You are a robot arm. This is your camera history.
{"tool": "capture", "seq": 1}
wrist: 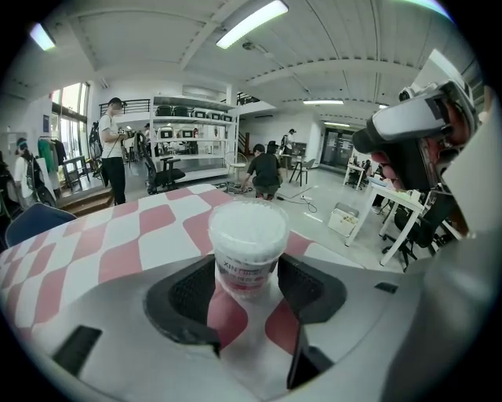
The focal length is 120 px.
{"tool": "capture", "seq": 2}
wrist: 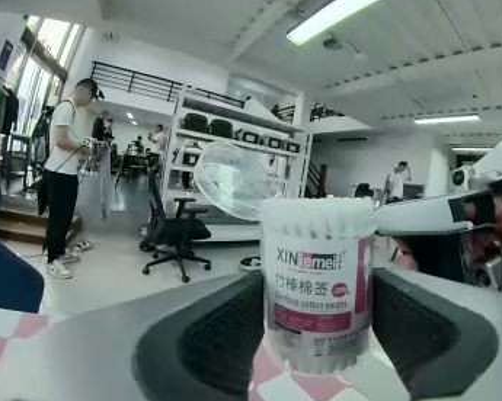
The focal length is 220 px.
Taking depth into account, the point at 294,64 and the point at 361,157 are 3.64 m apart.
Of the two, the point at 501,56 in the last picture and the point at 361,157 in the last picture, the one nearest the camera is the point at 501,56 in the last picture.
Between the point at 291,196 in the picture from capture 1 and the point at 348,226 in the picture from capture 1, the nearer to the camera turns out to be the point at 348,226 in the picture from capture 1.
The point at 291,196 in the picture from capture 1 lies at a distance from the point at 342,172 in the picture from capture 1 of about 5.31 m.
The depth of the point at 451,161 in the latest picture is 4.62 m.
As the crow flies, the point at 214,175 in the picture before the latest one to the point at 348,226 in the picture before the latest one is 2.88 m.
